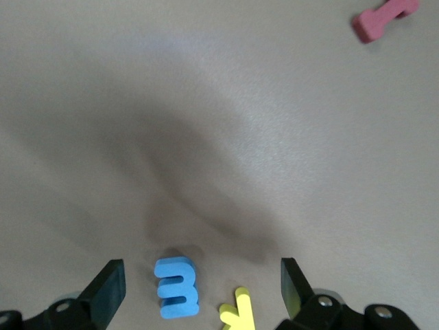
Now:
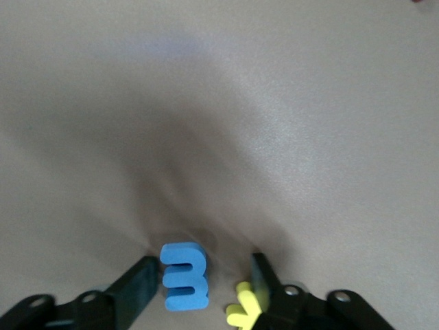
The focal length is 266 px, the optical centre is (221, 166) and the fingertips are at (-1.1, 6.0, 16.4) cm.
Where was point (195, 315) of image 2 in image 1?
[188, 320]
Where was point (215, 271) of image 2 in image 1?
[203, 279]
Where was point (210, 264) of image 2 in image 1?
[199, 274]
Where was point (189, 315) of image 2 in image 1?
[182, 321]
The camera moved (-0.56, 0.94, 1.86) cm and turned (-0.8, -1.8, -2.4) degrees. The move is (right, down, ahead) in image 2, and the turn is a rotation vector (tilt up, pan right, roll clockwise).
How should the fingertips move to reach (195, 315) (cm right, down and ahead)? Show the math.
In image 1: (188, 320)
Lens distortion: small
Corrected for the turn = (188, 320) rotated by (0.8, 1.8, 2.4) degrees = (190, 313)
Disparity in x = 190 - 195 = -5 px, too small to triangulate
Depth by eye ≈ 15.2 cm
Right of the camera = (x - centre x) · depth / focal length = (195 - 221) · 15.2 / 266 = -1.5 cm
Down from the camera = (y - centre y) · depth / focal length = (315 - 166) · 15.2 / 266 = 8.5 cm
Offset = (right, down, depth) - fingertips = (-1.5, 8.5, 15.2) - (-1.1, 6.0, 16.4) = (-0.4, 2.5, -1.2) cm
Is that point where the fingertips would close? no
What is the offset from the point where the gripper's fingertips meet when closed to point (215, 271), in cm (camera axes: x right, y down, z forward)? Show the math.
In image 1: (203, 279)
Lens distortion: small
Corrected for the turn = (203, 279) rotated by (0.8, 1.8, 2.4) degrees = (207, 274)
Disparity in x = 207 - 215 = -8 px, too small to triangulate
Depth by eye ≈ 14.8 cm
Right of the camera = (x - centre x) · depth / focal length = (215 - 221) · 14.8 / 266 = -0.3 cm
Down from the camera = (y - centre y) · depth / focal length = (271 - 166) · 14.8 / 266 = 5.8 cm
Offset = (right, down, depth) - fingertips = (-0.3, 5.8, 14.8) - (-1.1, 6.0, 16.4) = (0.8, -0.2, -1.6) cm
Is that point where the fingertips would close? yes
